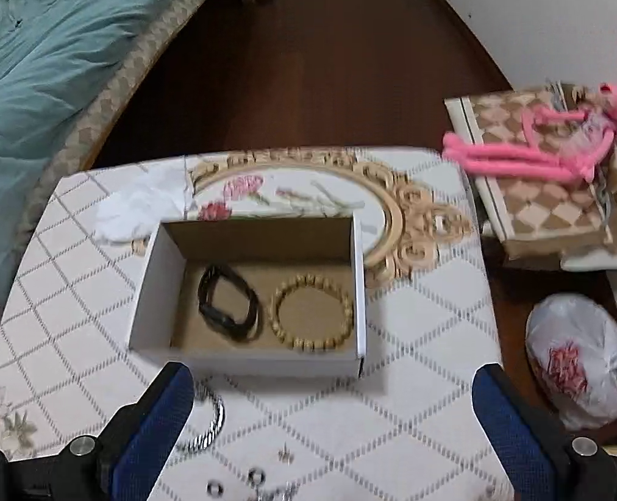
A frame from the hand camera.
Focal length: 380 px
Seen from the camera, pixel (397,179) lies at a depth of 407 millimeters.
Seen from the camera, pixel (217,197) lies at a depth of 415 millimeters.
The distance from the camera to pixel (301,238) is 327 millimeters.
Pixel (616,36) has a depth from the camera of 507 millimeters.
